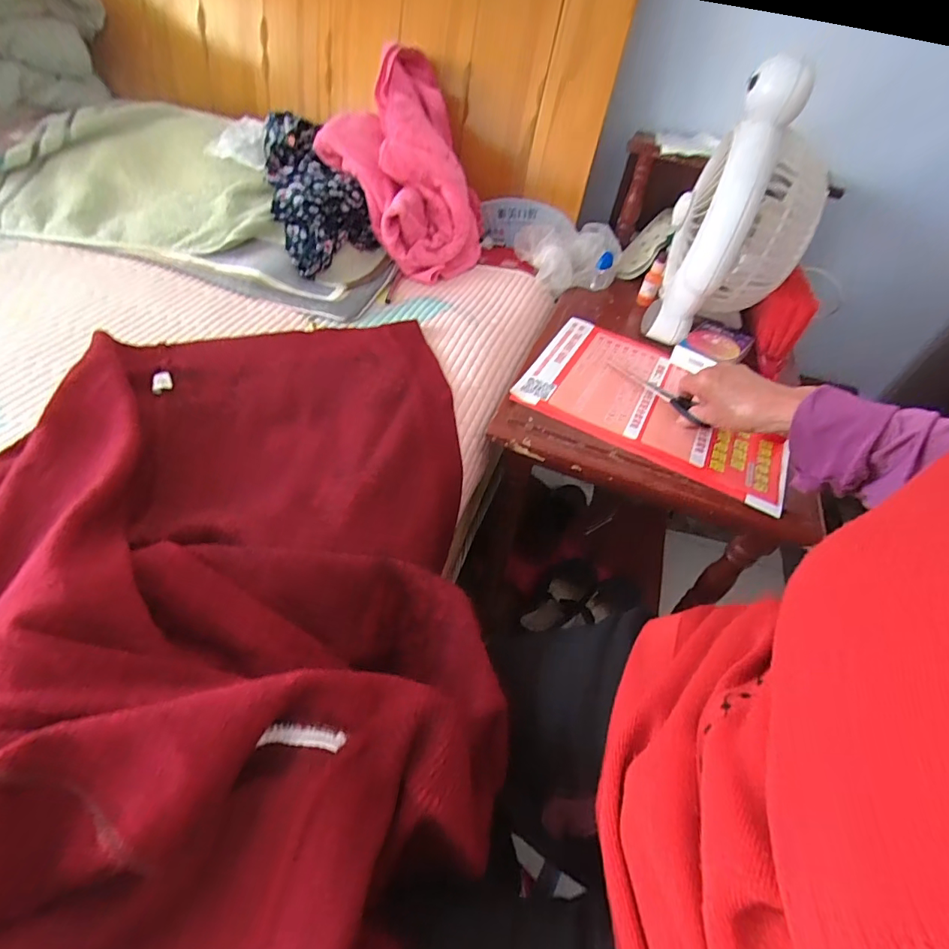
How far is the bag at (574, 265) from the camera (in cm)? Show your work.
Edges: (514, 251), (621, 251)
Physical size ≈ 16.1 cm
Size in pixels = 621 − 514 = 107 px
Focal length ≈ 490 px
Distance = focal length × physical size ÷ size in pixels = 490 × 16.1 ÷ 107 = 73.7 cm
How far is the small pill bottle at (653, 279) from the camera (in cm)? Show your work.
Edges: (663, 252), (643, 307)
Physical size ≈ 8.4 cm
Size in pixels = √((663 − 643)² + (307 − 252)²) = 59 px
Distance = focal length × physical size ÷ size in pixels = 490 × 8.4 ÷ 59 = 69.8 cm
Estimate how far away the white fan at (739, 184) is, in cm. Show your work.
Edges: (810, 65), (655, 341)
Physical size ≈ 37.1 cm
Size in pixels = √((810 − 655)² + (341 − 65)²) = 317 px
Distance = focal length × physical size ÷ size in pixels = 490 × 37.1 ÷ 317 = 57.3 cm
